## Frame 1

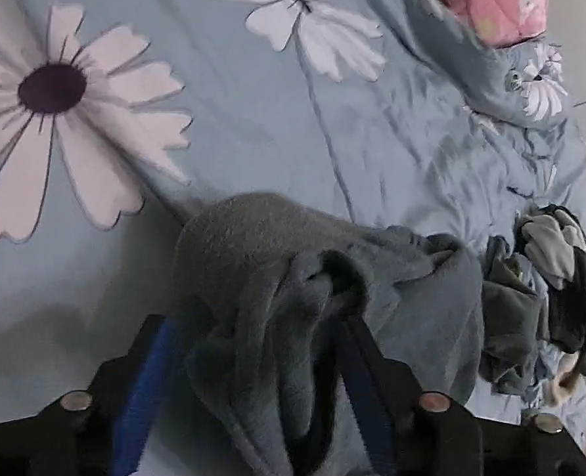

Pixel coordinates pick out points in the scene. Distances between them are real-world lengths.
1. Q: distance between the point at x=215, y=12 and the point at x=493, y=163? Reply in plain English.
Best guess: 38.6 cm.
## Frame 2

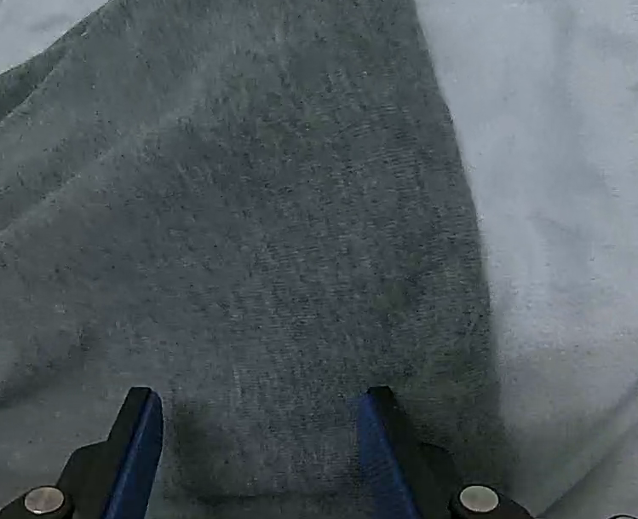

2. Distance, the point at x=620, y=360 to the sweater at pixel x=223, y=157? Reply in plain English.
I get 11.0 cm.
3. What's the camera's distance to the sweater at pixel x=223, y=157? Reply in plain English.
I'd estimate 13.1 cm.
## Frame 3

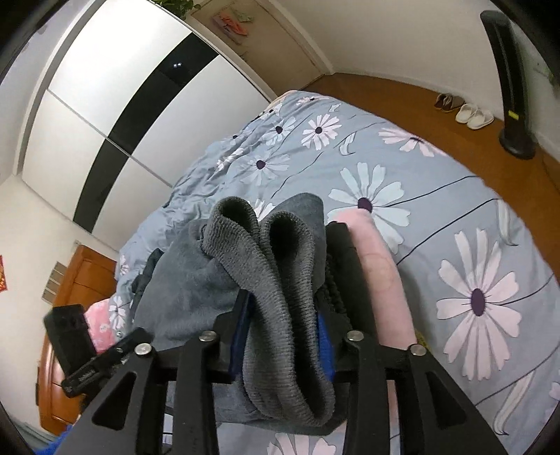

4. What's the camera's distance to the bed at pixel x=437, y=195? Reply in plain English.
The depth is 27.1 cm.
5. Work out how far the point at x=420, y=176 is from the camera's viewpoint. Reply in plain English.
30.8 cm.
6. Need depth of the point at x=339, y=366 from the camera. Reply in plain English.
The camera is 6.5 cm from the point at x=339, y=366.
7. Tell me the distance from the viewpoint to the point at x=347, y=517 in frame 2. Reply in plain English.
Approximately 12.5 cm.
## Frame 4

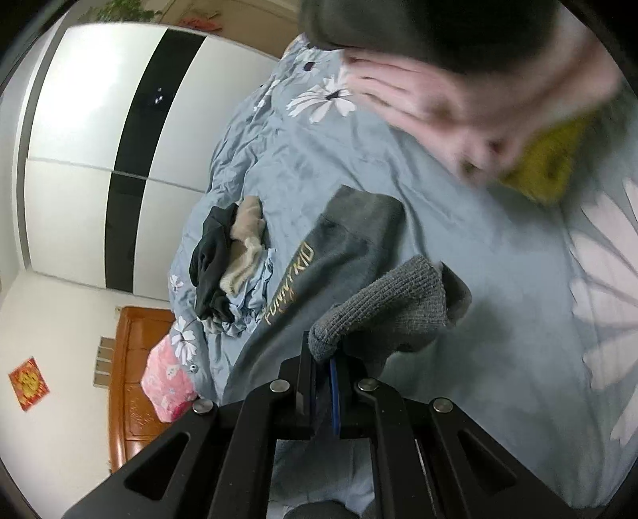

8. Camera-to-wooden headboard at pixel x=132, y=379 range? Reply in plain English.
It's roughly 110.3 cm from the lens.
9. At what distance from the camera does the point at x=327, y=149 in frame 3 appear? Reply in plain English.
Maybe 51.2 cm.
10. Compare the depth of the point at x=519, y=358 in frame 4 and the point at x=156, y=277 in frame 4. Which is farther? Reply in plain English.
I'd go with the point at x=156, y=277 in frame 4.
